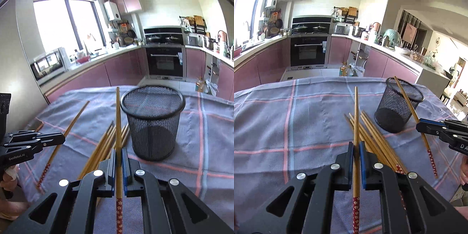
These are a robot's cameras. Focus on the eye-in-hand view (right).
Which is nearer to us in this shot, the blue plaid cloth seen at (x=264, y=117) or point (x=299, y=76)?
The blue plaid cloth seen at (x=264, y=117).
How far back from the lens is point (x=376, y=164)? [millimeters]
82 mm.
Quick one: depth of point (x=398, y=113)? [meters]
0.214 m.
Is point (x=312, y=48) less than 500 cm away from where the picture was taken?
Yes.
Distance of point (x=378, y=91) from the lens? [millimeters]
353 mm.
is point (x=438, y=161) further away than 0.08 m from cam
Yes.
